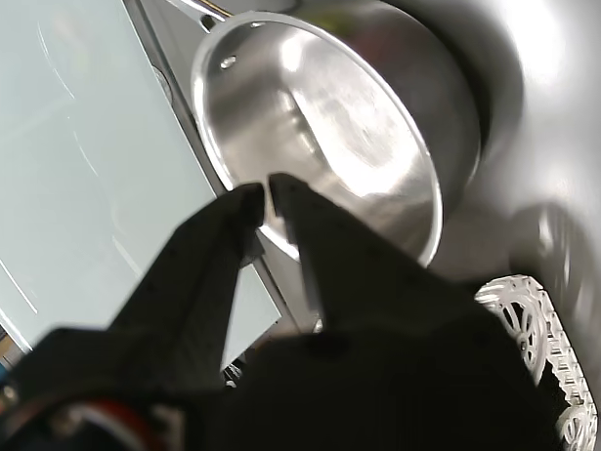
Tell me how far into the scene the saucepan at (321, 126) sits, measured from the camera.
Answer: Maybe 14.7 inches.
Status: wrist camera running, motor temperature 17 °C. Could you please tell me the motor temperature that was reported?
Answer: The reported motor temperature is 17 °C.
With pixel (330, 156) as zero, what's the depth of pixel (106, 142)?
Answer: Around 4.9 inches deeper.
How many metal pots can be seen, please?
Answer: Just one.
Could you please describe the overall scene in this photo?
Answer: A shiny metal pot lies tilted in what looks like a stainless steel sink, with the dark fingers of a gripper in front of it. A pale, flat panel with a few light streaks is on the left. A white, lacy-patterned item is partly visible at the lower right.
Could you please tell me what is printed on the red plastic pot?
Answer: The pot is silver metal, not red plastic.
